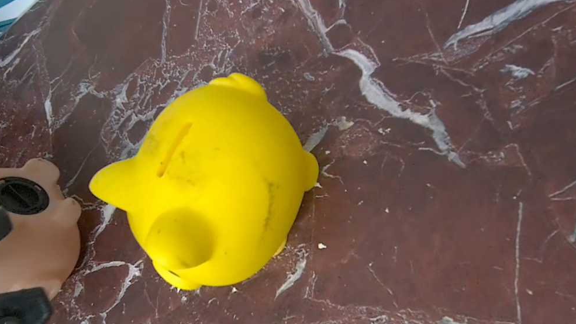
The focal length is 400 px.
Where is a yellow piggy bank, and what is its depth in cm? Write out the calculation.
Position in the image: (209, 190)
Edge pixels: (142, 246), (289, 124)
Size in pixels = √((289 - 142)² + (246 - 124)²) = 191 px
True size ≈ 9.9 cm
Depth = focal length × true size / size in pixels = 400 × 9.9 / 191 = 20.7 cm
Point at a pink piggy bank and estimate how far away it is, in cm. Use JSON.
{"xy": [33, 259], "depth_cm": 32.3}
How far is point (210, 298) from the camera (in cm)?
30.0
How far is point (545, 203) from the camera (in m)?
0.21
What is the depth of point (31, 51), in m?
0.49
